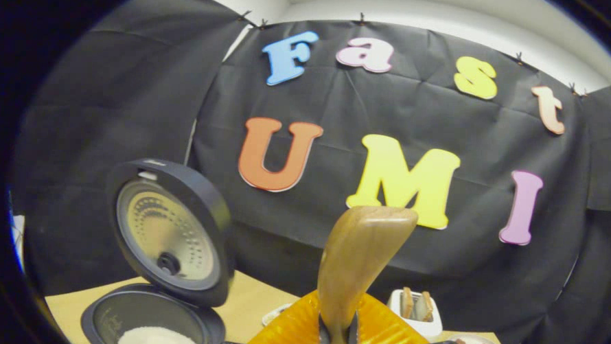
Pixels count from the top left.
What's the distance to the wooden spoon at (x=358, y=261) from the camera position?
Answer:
Around 7.5 cm
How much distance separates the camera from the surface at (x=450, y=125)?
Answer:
Around 62.3 cm
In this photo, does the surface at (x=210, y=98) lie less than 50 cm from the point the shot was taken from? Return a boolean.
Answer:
False
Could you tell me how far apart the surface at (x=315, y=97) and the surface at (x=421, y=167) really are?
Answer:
Around 47.0 cm
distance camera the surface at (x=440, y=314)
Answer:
Around 50.2 cm
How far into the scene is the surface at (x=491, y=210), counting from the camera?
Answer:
Around 51.2 cm
